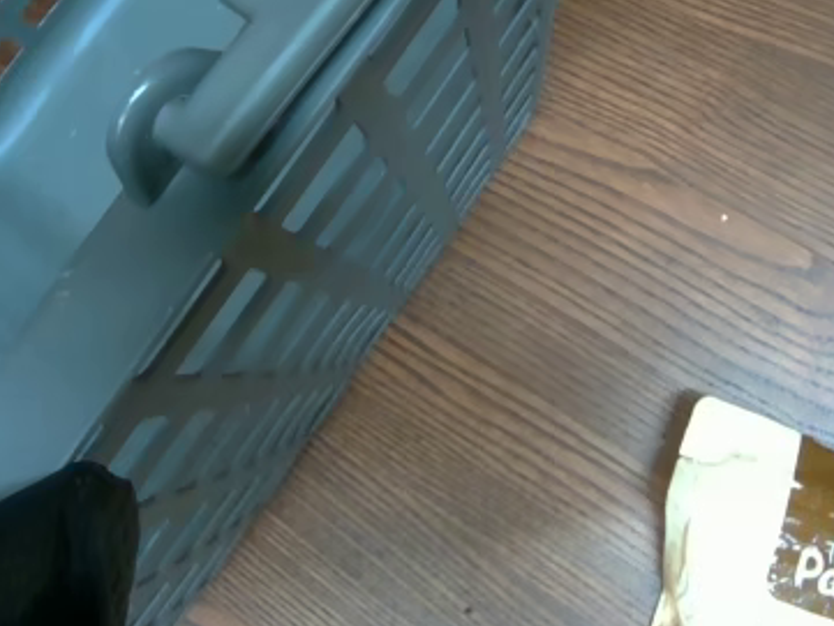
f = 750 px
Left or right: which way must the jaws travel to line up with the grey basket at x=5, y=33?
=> Left
